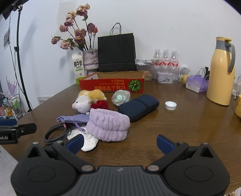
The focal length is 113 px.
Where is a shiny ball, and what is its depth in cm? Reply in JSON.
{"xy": [121, 97], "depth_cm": 36.4}
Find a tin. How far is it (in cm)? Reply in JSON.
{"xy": [164, 77], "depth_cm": 64.7}
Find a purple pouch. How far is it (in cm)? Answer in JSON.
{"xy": [73, 118], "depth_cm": 27.6}
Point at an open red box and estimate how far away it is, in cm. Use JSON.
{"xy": [111, 86], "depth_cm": 52.1}
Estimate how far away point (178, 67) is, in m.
0.68
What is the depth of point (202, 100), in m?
0.41
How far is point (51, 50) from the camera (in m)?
0.85
